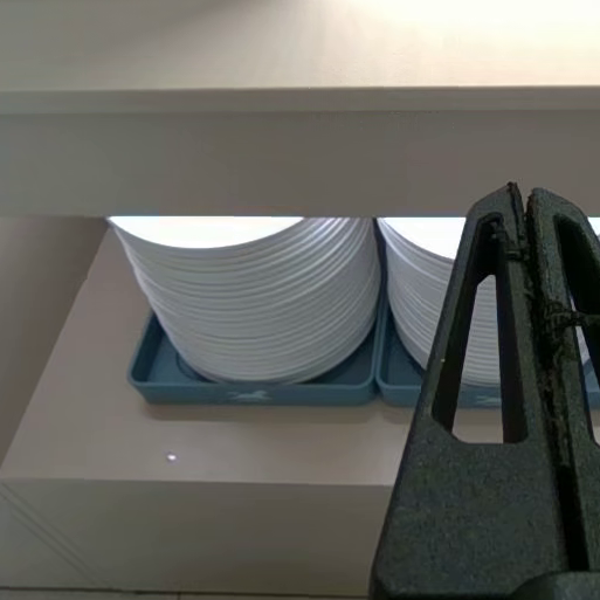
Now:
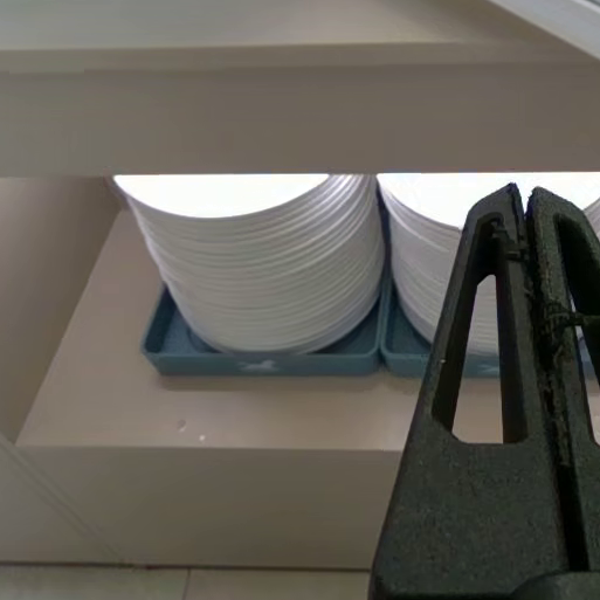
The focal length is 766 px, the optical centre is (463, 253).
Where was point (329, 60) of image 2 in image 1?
[322, 104]
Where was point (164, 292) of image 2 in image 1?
[152, 322]
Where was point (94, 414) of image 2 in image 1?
[79, 444]
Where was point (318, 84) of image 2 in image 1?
[311, 129]
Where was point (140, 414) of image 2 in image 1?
[127, 444]
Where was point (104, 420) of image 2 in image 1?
[90, 450]
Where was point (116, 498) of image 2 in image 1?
[103, 528]
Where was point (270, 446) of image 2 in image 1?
[262, 479]
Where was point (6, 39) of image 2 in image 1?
out of view
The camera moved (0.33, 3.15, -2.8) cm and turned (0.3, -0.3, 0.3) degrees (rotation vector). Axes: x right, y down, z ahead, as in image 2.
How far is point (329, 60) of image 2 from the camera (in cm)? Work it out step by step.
Match in image 1: (322, 104)
Lens distortion: small
Without the rotation = (322, 104) rotated by (-0.3, 0.3, -0.3) degrees = (326, 109)
Disparity in y = 109 - 60 = 49 px
Pixels from centre = 109 - 253 = -144 px
Depth = (focal length * move down - pixels from centre * move ahead) / disparity = (766 * 3.15 - (-144) * (-2.8)) / 49 = (2412.9 - 403.2) / 49 = 2009.7 / 49 = 41.0 cm
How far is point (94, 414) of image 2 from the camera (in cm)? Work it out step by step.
Match in image 1: (79, 444)
Lens distortion: small
Without the rotation = (79, 444) rotated by (-0.3, 0.3, -0.3) degrees = (85, 450)
Disparity in y = 450 - 414 = 36 px
Pixels from centre = 450 - 253 = 197 px
Depth = (focal length * move down - pixels from centre * move ahead) / disparity = (766 * 3.15 - 197 * (-2.8)) / 36 = (2412.9 - (-551.6)) / 36 = 2964.5 / 36 = 82.3 cm
